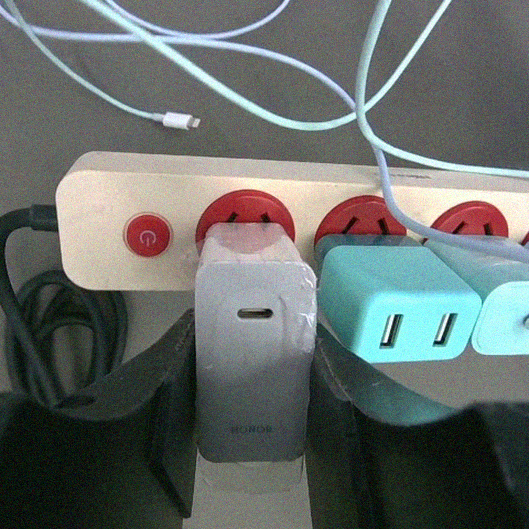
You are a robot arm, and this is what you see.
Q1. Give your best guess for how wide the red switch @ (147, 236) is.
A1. 16 millimetres

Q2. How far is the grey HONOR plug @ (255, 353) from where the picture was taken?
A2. 107 millimetres

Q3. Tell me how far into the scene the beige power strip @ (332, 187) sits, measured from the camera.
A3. 154 millimetres

